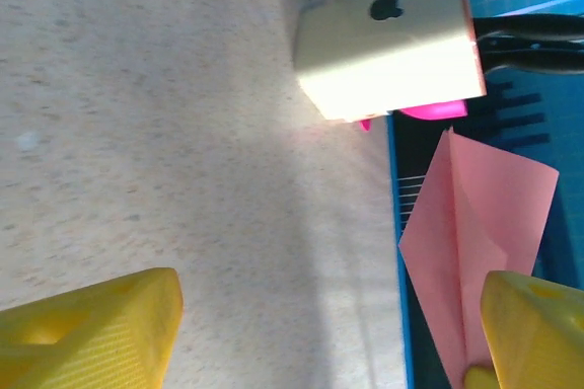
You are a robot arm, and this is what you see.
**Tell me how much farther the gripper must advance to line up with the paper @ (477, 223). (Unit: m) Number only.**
0.156

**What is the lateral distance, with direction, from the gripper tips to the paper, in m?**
right: 0.103

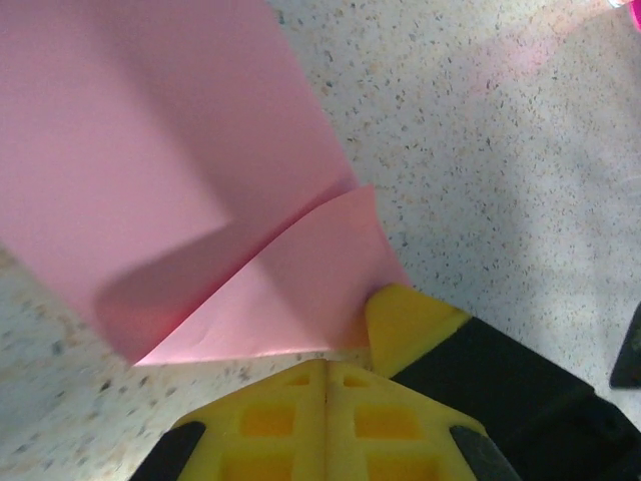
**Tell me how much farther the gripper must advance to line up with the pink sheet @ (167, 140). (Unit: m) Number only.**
0.044

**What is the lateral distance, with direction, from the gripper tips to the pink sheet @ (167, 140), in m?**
left: 0.046

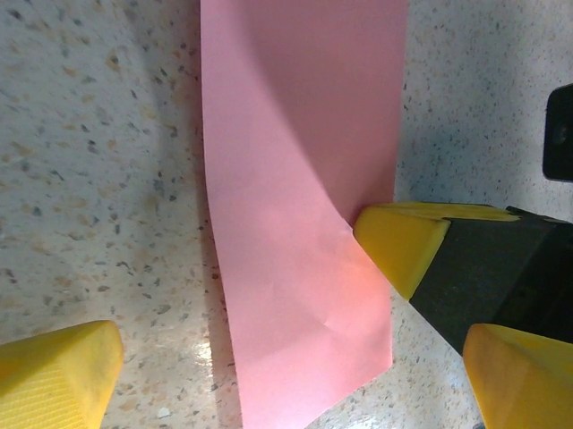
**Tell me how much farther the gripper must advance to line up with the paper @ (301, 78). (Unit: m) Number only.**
0.079

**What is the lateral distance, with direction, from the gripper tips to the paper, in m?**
right: 0.003

